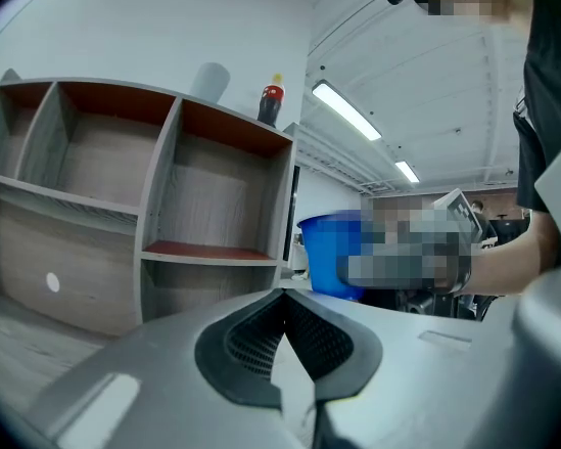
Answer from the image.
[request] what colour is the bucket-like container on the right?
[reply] The container is blue.
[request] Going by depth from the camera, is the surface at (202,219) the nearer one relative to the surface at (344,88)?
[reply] yep
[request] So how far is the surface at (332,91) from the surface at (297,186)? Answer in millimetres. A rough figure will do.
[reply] Measured point to point, the surface at (332,91) and the surface at (297,186) are 2547 millimetres apart.
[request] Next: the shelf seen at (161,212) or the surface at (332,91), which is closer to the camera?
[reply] The shelf seen at (161,212) and the surface at (332,91) differ in depth, and the closer of them is the shelf seen at (161,212).
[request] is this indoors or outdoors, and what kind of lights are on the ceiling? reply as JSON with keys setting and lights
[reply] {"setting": "indoors", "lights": "long strip lights"}
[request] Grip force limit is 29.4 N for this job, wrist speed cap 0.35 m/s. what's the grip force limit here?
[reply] 29.4 N
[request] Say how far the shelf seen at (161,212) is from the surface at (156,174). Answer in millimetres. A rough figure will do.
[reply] distance from the shelf seen at (161,212) to the surface at (156,174) is roughly 123 millimetres
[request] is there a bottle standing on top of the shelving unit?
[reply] Yes, there is.
